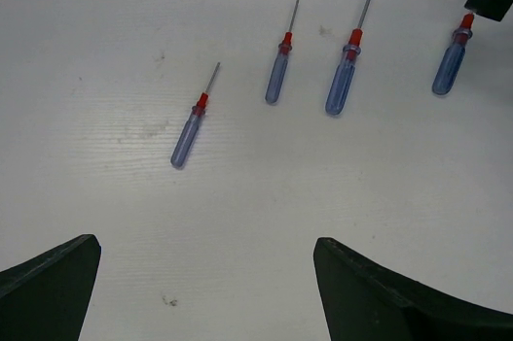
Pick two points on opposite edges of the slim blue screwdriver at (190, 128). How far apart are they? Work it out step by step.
Real size: about 13.1 cm
Edges: (175, 167), (218, 62)
Apparent size = sqrt((218 - 175)^2 + (167 - 62)^2) = 113 px
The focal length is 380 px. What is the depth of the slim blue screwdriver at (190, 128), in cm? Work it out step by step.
Distance = focal length * real size / apparent size = 380 * 13.1 / 113 = 44.1 cm
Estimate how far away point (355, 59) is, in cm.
43.3
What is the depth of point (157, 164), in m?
0.418
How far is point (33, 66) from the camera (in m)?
0.421
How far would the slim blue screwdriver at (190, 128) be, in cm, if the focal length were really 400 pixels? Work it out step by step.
Distance = focal length * real size / apparent size = 400 * 13.1 / 113 = 46.4 cm
